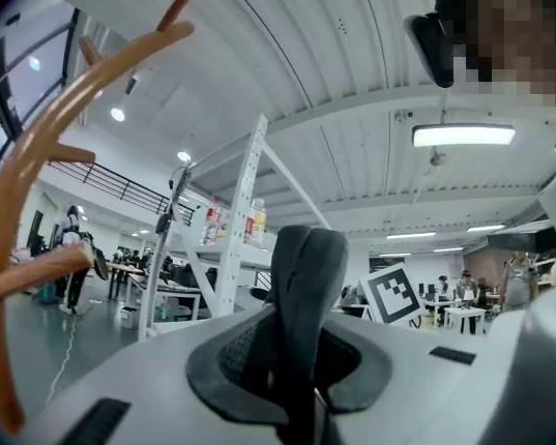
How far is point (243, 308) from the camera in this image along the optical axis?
92.5 centimetres

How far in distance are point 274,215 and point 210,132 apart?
144.7 cm

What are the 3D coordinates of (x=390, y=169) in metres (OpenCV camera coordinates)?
(1.709, -0.841, 2.015)

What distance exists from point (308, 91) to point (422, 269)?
6.594 metres

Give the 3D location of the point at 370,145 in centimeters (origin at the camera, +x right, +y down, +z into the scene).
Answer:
(115.2, -99.5, 170.3)

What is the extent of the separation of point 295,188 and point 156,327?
1.052m

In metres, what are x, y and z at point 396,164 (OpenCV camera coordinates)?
(1.712, -0.884, 1.891)

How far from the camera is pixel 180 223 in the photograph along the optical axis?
2.173 feet

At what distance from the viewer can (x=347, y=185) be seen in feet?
8.530

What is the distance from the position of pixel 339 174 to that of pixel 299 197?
5.767 feet

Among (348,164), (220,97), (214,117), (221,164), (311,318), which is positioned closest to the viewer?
(311,318)

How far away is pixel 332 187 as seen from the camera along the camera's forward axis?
271.9 cm

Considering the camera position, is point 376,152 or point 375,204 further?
point 375,204

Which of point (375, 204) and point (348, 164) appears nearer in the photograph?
point (348, 164)

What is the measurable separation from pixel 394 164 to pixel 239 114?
7.122ft

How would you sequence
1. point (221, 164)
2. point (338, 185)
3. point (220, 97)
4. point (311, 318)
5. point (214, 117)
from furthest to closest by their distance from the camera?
point (338, 185) → point (214, 117) → point (220, 97) → point (221, 164) → point (311, 318)

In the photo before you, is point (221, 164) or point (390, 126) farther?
point (390, 126)

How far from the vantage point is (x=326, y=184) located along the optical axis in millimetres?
2646

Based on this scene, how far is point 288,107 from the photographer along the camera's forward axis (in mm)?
1403

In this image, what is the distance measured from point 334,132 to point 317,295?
2.008m

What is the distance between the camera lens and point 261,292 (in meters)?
1.061

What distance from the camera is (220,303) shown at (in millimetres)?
343

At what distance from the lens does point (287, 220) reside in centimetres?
141.6
